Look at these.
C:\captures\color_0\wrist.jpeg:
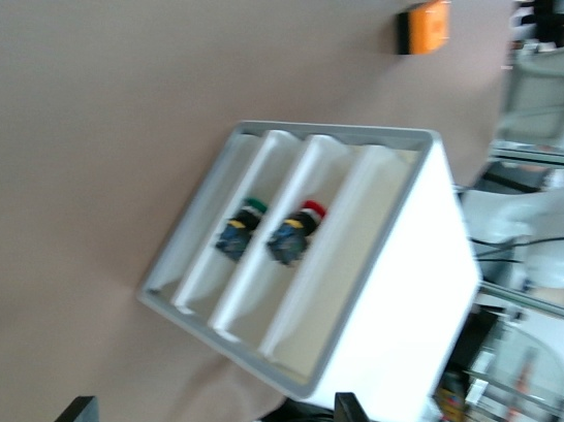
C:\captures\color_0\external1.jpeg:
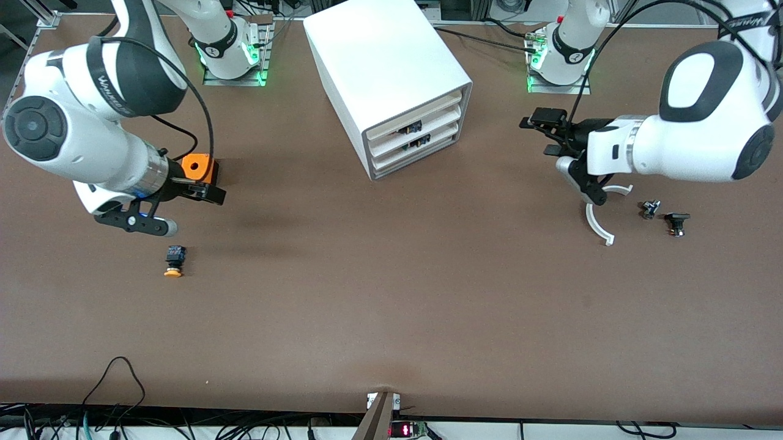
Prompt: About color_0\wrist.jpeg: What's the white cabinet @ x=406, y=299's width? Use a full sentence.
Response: Width-wise, the white cabinet @ x=406, y=299 comes in at 28.5 centimeters.

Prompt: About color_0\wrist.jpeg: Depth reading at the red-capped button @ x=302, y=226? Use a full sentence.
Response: The red-capped button @ x=302, y=226 appears at a camera distance of 45.1 centimeters.

